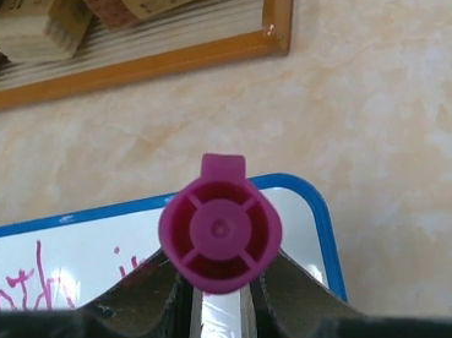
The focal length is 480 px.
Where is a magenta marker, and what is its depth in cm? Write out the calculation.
Position in the image: (219, 229)
Edges: (168, 255), (262, 196)
Size in the image = √((262 − 168)² + (255 − 196)²) = 111 px
Actual size ≈ 1.7 cm
Depth = focal length × actual size ÷ size in the image = 480 × 1.7 ÷ 111 = 7.4 cm
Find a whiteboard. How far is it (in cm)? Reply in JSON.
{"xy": [48, 263], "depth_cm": 24.5}
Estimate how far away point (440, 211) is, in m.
0.303
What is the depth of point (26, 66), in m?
0.567
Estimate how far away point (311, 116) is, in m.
0.377
